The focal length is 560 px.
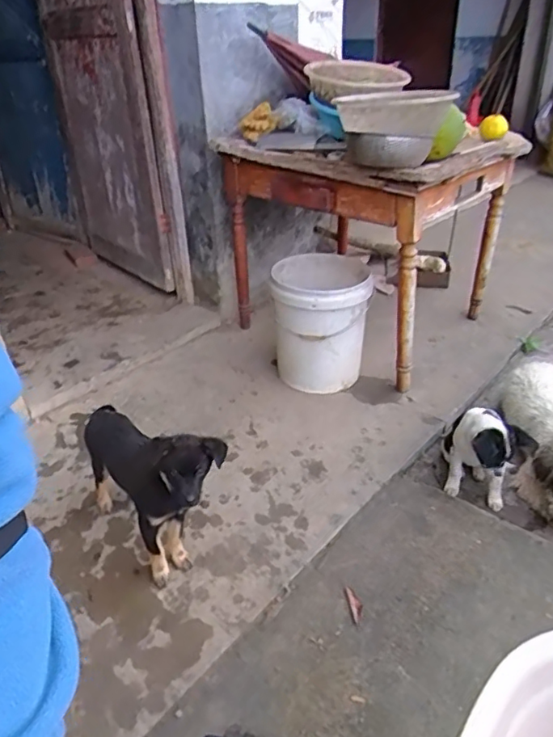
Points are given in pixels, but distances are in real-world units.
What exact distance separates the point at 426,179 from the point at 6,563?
4.725 feet

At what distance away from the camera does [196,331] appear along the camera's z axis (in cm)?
225.5

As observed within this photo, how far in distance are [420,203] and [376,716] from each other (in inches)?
48.13

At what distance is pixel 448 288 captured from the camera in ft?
8.14

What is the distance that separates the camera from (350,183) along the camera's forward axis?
1.61 metres

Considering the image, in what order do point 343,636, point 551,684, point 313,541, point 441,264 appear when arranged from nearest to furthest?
1. point 551,684
2. point 343,636
3. point 313,541
4. point 441,264

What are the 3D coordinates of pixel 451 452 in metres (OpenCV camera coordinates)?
(0.486, 0.235, 1.556)

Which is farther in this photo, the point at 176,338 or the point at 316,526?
the point at 176,338

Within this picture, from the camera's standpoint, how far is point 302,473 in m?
1.54

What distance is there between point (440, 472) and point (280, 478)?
465 mm

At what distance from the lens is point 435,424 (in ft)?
5.67

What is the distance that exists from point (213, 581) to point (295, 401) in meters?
0.71

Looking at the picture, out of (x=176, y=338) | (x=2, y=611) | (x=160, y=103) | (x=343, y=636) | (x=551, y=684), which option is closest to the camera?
(x=2, y=611)

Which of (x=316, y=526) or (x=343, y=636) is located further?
(x=316, y=526)

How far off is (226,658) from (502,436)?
756 mm

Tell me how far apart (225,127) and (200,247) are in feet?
1.53

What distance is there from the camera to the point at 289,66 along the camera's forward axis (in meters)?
1.85

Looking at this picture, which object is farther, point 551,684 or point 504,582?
point 504,582

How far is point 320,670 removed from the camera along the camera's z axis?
1.07 meters

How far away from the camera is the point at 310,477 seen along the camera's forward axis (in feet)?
4.98

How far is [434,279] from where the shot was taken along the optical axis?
258.9cm

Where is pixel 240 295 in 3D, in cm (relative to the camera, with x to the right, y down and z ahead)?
(-14.1, -28.6, 219.0)

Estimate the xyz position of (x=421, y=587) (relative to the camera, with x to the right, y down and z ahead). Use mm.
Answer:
(316, 479, 1221)
